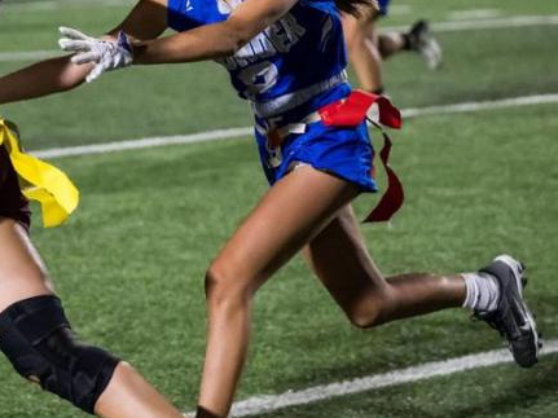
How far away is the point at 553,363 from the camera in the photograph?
237 inches

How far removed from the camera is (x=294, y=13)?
491 cm

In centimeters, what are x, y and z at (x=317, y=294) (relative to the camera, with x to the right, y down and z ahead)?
(15, 33, 700)

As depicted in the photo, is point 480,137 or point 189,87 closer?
point 480,137

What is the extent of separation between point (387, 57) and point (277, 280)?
5.68m

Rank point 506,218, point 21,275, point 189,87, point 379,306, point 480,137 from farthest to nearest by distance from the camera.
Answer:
point 189,87, point 480,137, point 506,218, point 379,306, point 21,275

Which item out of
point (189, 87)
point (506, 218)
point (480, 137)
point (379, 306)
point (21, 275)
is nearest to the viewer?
point (21, 275)

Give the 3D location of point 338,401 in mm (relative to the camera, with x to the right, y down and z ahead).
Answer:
(183, 595, 5559)

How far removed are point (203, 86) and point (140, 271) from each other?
18.6ft

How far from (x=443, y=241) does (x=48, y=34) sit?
8.97 metres

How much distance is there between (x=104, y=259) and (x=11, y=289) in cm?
332

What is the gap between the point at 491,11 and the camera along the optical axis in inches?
711

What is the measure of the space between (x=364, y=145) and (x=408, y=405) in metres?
0.99

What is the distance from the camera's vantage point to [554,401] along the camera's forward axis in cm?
557

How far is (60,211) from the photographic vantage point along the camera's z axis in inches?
174

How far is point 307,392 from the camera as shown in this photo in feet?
18.6

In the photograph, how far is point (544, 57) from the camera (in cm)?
1418

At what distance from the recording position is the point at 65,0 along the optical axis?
772 inches

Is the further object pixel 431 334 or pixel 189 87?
pixel 189 87

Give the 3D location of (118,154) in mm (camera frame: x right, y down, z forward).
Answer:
(-903, -305, 10029)

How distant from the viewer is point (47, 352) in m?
4.13

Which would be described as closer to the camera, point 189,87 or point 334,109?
point 334,109

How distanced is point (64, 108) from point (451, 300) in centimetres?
662
